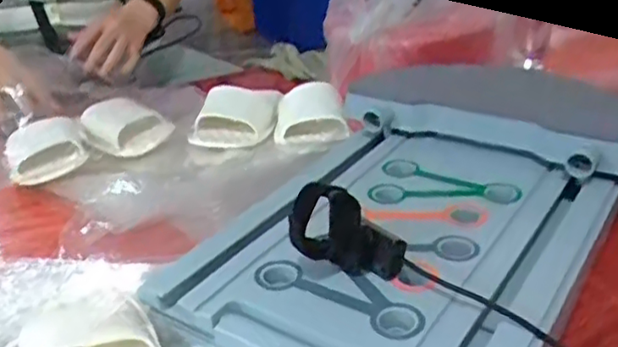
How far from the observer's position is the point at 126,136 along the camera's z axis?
2.882ft

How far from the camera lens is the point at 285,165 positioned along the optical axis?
0.71 meters

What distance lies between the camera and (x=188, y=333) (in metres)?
0.50

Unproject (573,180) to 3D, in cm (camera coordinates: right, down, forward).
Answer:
(26.6, 0.7, 64.6)

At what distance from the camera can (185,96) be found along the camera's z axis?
1070mm

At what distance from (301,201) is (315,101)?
40.7cm

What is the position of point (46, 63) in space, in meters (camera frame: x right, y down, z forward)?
(-0.410, -0.171, 1.001)

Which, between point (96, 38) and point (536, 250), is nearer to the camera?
point (536, 250)

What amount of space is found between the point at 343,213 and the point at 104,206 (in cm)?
32.2

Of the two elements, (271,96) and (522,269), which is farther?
(271,96)

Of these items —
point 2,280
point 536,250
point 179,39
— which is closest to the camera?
point 2,280

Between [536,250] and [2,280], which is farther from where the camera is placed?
[536,250]

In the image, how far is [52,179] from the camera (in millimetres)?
814

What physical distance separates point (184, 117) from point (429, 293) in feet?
1.89

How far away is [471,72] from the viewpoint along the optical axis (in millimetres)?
580

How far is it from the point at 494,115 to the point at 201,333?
37.6 centimetres

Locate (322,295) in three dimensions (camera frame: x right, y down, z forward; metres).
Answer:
(0.011, 0.094, 0.495)

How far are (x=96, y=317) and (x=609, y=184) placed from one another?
0.51m

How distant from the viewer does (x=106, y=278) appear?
56.5 cm

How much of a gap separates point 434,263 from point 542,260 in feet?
0.48

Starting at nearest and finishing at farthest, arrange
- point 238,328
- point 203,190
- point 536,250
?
point 238,328, point 536,250, point 203,190

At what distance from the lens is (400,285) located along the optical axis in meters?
0.50

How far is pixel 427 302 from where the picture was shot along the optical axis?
496mm
